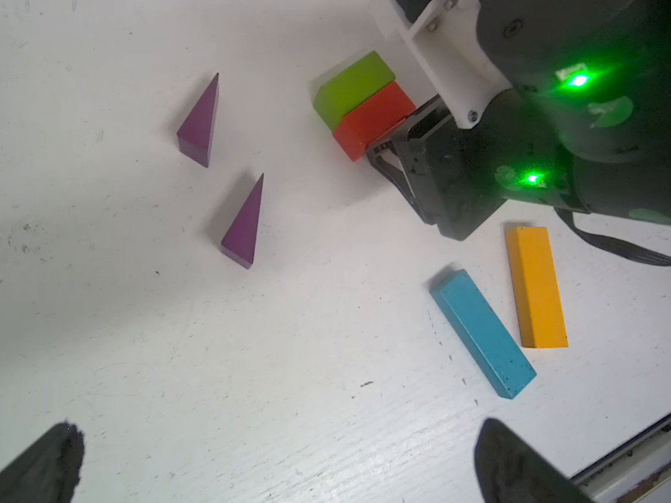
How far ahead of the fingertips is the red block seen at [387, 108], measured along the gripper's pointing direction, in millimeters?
About 261 mm.
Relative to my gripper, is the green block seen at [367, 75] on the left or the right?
Right.
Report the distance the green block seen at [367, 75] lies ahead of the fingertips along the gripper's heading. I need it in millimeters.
About 277 mm.
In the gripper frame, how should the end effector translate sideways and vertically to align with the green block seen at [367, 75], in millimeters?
Right by 72 mm / up by 36 mm.
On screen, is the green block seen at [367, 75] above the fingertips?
Yes.
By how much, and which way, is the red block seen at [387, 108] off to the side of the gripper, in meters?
Right by 0.087 m.
